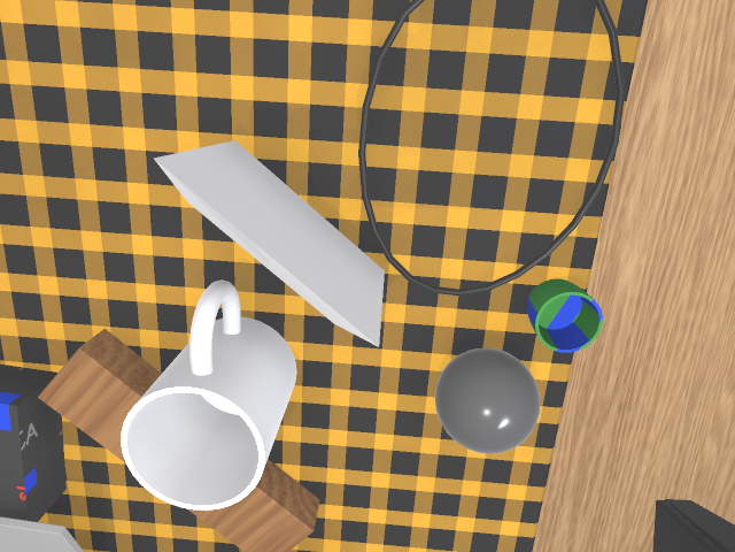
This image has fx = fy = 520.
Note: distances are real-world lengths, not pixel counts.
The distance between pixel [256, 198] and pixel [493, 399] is 15.1 centimetres.
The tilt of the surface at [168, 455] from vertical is 0 degrees.
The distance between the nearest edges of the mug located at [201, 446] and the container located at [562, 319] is 13.9 centimetres.
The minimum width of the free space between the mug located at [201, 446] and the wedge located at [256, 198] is 1.9 centimetres.
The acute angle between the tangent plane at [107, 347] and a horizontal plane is 90 degrees.
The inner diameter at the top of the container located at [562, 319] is 3.1 centimetres.
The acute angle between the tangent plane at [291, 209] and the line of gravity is 0 degrees.
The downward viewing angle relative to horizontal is 71 degrees.
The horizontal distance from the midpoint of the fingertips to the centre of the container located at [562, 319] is 11.2 centimetres.
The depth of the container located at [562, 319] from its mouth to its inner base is 2.4 centimetres.
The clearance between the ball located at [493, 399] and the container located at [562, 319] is 1.5 centimetres.
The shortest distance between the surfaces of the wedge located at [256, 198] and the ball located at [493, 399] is 5.8 centimetres.
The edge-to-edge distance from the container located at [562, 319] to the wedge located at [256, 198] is 8.2 centimetres.
